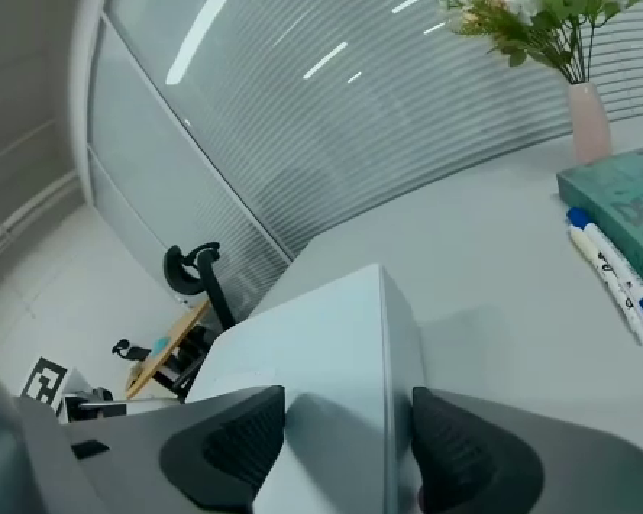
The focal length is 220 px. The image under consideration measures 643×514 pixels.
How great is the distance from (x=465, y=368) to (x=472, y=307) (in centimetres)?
6.8

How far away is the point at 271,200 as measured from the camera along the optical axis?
0.879 meters

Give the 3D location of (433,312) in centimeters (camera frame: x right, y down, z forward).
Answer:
(12.3, 5.9, 21.6)

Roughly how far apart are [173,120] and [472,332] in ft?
4.012

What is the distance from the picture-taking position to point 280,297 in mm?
550

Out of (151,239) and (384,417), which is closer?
(384,417)

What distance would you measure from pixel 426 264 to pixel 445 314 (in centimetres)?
10.7

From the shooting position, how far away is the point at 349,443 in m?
0.069

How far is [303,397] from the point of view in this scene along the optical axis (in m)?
0.095

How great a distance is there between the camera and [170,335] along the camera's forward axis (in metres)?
1.569

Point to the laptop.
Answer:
(312, 340)

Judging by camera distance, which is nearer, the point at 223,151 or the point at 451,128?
the point at 451,128

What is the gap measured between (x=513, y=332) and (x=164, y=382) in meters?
2.065

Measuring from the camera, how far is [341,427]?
76mm

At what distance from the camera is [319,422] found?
3.31 inches

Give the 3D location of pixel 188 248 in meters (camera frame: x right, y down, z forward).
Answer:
(-0.937, -0.075, 1.454)

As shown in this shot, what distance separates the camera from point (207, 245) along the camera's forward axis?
0.786m

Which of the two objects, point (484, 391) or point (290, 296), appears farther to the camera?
point (290, 296)
